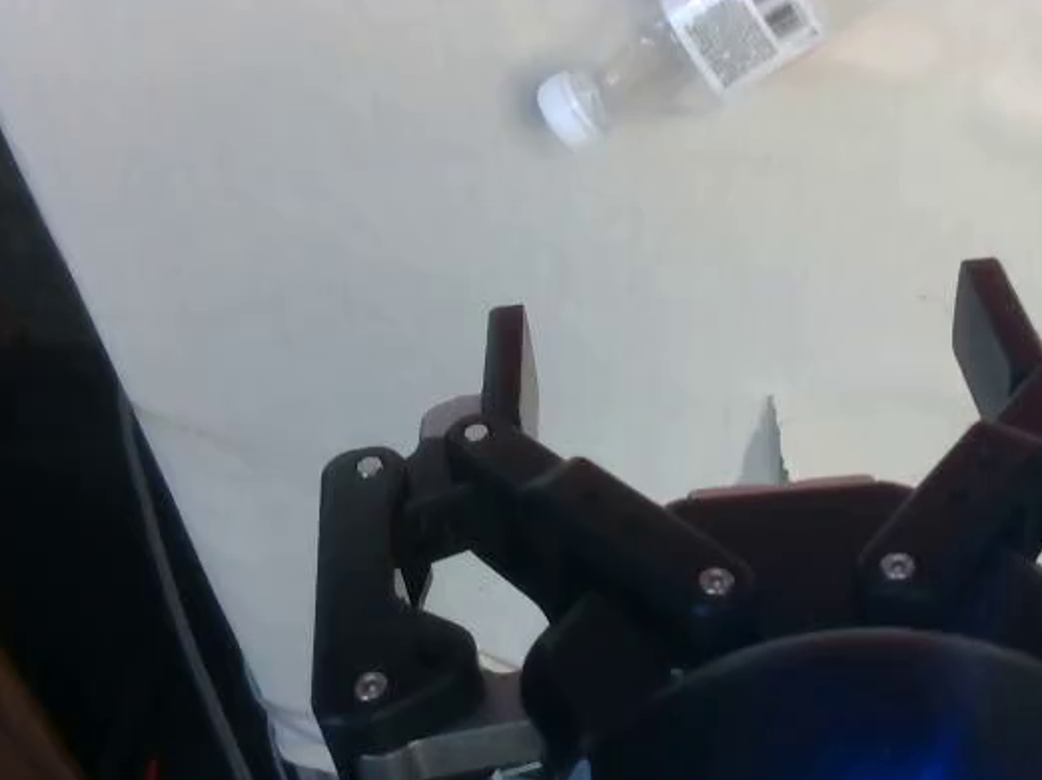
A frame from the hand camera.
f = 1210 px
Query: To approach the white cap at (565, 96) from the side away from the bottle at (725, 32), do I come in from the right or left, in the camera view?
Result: left
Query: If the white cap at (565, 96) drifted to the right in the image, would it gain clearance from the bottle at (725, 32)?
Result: no
